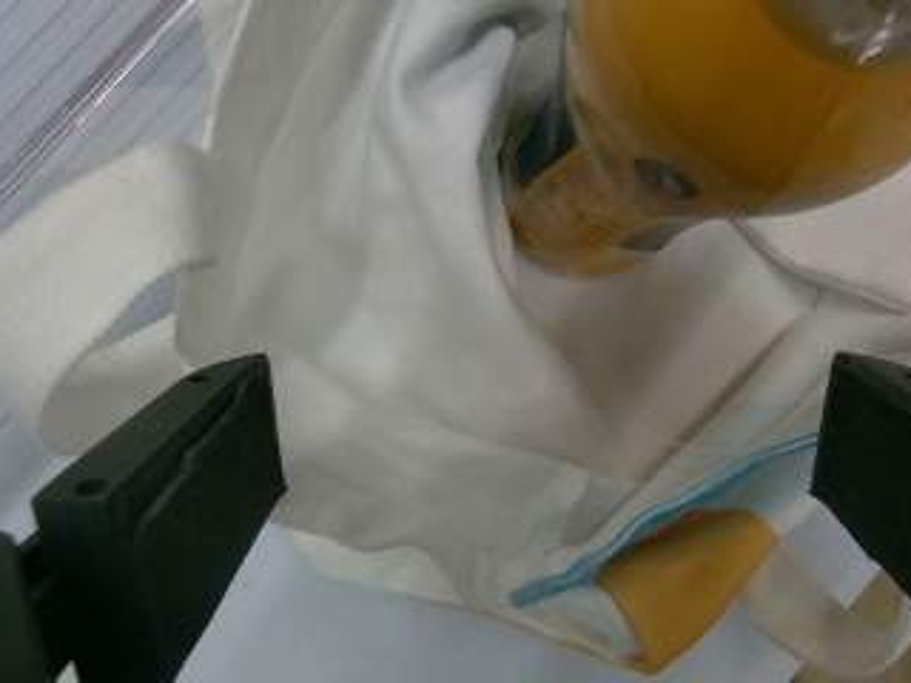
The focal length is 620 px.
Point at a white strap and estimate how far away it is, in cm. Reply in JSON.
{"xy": [49, 288], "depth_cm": 9.5}
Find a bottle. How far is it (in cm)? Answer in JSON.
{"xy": [733, 106], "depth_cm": 7.9}
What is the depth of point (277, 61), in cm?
13.5
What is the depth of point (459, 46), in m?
0.138
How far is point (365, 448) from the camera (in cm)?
15.7
